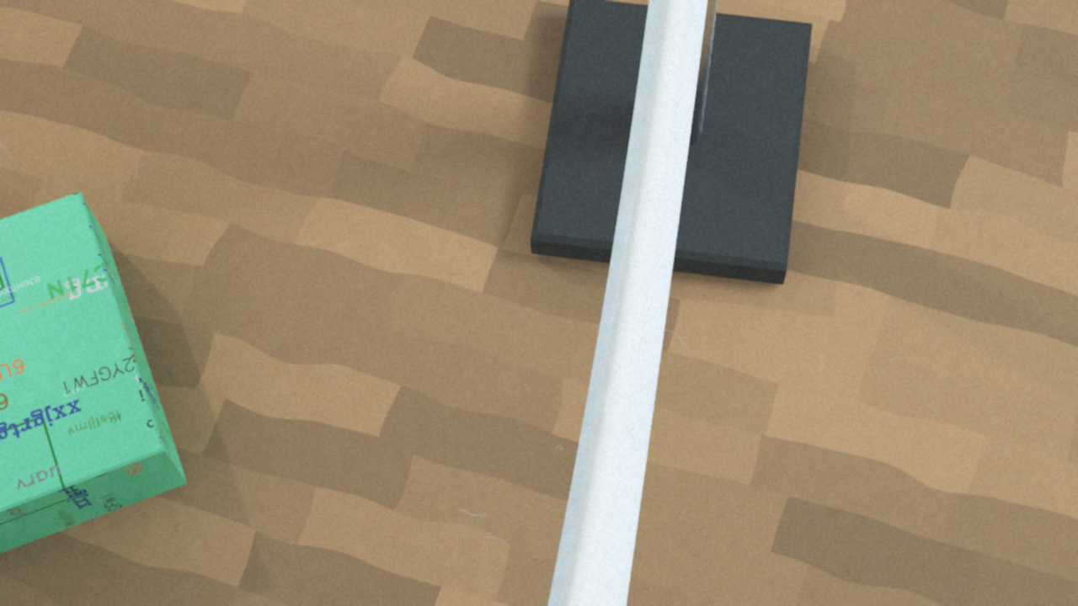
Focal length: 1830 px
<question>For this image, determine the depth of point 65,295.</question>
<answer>56.8 centimeters</answer>
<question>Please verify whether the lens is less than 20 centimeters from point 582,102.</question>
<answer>no</answer>
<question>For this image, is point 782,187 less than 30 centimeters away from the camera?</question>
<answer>no</answer>
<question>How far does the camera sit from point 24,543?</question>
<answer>57.2 centimeters</answer>
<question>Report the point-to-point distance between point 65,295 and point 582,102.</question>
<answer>18.0 centimeters</answer>
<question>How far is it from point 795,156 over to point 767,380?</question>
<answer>7.6 centimeters</answer>
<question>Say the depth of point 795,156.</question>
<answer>60.4 centimeters</answer>
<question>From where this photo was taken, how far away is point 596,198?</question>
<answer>59.9 centimeters</answer>
